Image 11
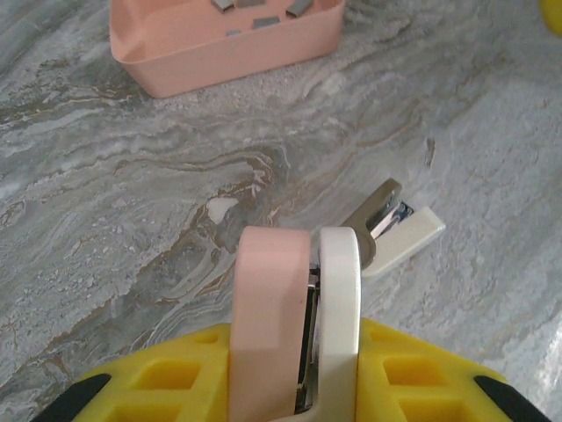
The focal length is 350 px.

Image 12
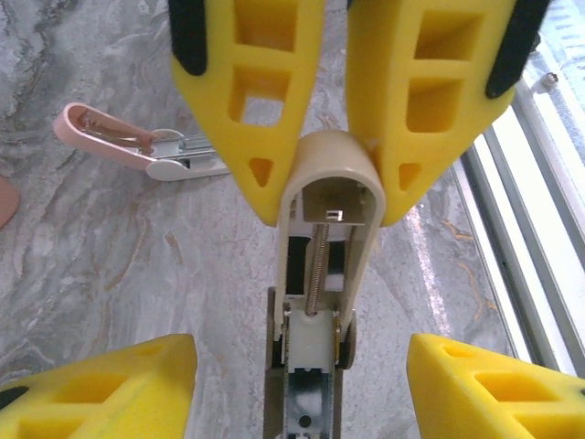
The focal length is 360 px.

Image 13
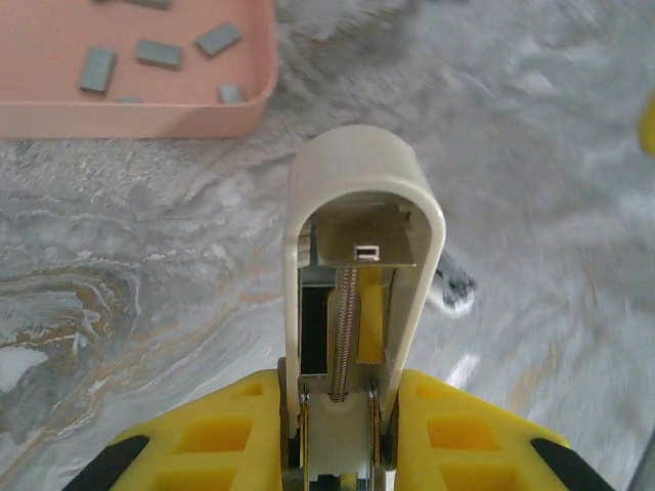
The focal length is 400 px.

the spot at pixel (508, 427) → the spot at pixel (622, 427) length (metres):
0.248
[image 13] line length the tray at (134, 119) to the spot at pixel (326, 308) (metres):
0.170
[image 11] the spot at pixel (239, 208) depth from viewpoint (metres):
0.234
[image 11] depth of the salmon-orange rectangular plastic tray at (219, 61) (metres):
0.262
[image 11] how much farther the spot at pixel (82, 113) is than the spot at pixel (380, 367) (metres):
0.224
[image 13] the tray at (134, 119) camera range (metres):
0.193
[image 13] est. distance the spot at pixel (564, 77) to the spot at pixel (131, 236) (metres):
0.325
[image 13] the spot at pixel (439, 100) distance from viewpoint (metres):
0.274
